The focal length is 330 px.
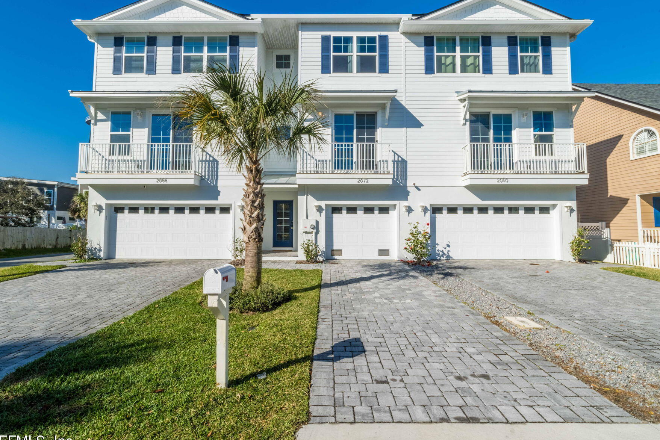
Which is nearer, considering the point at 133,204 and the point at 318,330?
the point at 318,330

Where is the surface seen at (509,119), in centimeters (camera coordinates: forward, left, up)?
(1346, -734, 413)

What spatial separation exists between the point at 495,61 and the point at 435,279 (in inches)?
393

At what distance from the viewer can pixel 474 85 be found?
13418 millimetres

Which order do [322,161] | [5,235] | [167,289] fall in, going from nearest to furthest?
[167,289] → [322,161] → [5,235]

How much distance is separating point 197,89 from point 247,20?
315 inches

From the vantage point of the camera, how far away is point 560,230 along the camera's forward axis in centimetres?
1323

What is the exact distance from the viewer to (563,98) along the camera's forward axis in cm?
1281

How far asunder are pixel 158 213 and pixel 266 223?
448 cm

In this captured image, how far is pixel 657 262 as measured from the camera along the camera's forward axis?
473 inches

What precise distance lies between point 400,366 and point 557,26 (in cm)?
1565

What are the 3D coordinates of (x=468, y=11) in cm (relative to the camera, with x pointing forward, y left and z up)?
(1348, -576, 873)

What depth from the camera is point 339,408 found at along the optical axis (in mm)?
3147

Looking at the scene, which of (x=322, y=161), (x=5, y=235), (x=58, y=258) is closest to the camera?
(x=322, y=161)

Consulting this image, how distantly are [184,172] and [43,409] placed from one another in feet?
35.3

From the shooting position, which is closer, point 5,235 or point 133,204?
point 133,204

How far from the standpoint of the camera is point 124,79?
13.4 m

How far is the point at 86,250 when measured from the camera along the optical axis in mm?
13000

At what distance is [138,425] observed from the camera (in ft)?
9.08

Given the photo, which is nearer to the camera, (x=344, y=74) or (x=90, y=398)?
(x=90, y=398)

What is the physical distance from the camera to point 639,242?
13635mm

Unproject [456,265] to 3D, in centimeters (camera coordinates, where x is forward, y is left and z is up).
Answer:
(1199, -453, -163)

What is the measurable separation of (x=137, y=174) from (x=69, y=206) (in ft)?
108
